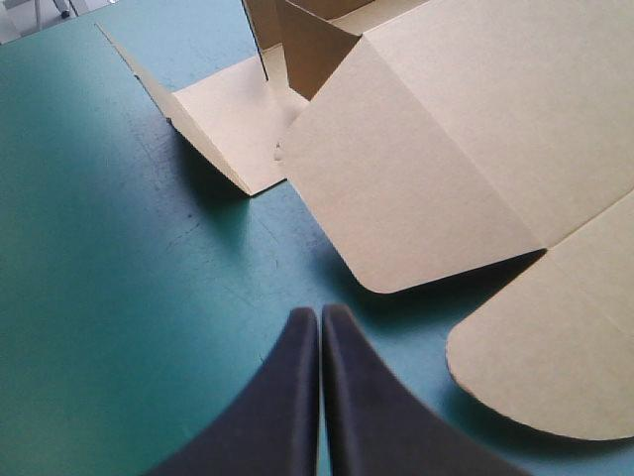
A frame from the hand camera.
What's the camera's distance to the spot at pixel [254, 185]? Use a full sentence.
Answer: Looking through the camera, the spot at pixel [254, 185] is about 15.3 inches away.
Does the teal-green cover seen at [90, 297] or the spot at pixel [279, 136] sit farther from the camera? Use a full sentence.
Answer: Of the teal-green cover seen at [90, 297] and the spot at pixel [279, 136], the one with the larger depth is the spot at pixel [279, 136].
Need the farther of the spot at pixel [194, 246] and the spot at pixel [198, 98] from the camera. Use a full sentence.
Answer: Of the spot at pixel [194, 246] and the spot at pixel [198, 98], the camera is farther from the spot at pixel [198, 98].
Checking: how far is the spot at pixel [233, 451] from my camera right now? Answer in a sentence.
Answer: The distance between the camera and the spot at pixel [233, 451] comes out to 2.5 inches.
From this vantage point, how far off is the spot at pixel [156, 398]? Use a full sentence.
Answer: In this image, the depth of the spot at pixel [156, 398] is roughly 11.2 inches.
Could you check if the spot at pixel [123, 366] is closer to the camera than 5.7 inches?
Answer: nope
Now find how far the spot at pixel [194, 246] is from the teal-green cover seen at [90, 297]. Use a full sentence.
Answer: Going straight from the teal-green cover seen at [90, 297] to the spot at pixel [194, 246] covers 3.0 inches.
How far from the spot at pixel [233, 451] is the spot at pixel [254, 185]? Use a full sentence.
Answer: The estimated distance from the spot at pixel [233, 451] to the spot at pixel [254, 185] is 13.0 inches.
